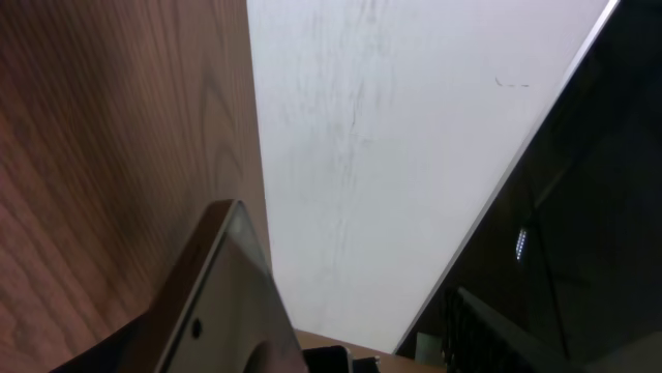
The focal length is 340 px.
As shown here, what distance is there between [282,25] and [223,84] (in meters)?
0.097

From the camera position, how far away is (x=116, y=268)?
0.884 ft

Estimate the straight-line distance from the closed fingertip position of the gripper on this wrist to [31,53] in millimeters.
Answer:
198

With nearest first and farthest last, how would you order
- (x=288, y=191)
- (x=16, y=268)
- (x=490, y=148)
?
(x=16, y=268), (x=490, y=148), (x=288, y=191)

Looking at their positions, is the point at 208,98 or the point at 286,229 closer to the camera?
the point at 208,98

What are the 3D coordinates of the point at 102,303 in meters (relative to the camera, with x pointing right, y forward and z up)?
(-0.182, 0.263, -0.092)

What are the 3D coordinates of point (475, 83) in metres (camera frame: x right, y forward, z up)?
(0.159, 0.375, 0.116)

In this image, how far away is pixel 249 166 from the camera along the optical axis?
0.502 meters

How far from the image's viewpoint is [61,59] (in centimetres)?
18.5

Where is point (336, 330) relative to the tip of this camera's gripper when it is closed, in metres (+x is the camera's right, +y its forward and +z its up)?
(0.010, 0.871, -0.378)

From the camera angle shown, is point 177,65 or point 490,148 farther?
point 490,148

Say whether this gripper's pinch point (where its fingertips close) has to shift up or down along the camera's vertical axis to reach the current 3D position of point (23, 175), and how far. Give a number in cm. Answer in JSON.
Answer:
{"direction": "up", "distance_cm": 4.0}

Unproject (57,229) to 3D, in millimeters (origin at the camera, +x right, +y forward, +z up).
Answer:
(-173, 208, -27)

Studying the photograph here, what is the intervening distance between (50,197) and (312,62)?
0.297 metres

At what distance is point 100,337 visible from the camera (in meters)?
0.270

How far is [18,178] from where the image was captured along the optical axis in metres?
0.178

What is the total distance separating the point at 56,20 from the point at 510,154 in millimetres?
455

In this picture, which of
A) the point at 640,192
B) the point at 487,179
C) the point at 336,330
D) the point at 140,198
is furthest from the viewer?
the point at 640,192

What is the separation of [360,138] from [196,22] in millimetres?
248

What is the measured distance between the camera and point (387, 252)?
0.642 meters

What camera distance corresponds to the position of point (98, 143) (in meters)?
0.223

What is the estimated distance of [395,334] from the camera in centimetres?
89.2

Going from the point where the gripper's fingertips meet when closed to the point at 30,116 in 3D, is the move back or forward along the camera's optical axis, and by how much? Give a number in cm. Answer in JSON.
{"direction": "forward", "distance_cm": 8.1}

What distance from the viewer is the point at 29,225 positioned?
19.0cm

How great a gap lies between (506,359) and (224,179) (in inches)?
15.83

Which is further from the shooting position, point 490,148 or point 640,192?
point 640,192

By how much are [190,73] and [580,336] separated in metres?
2.823
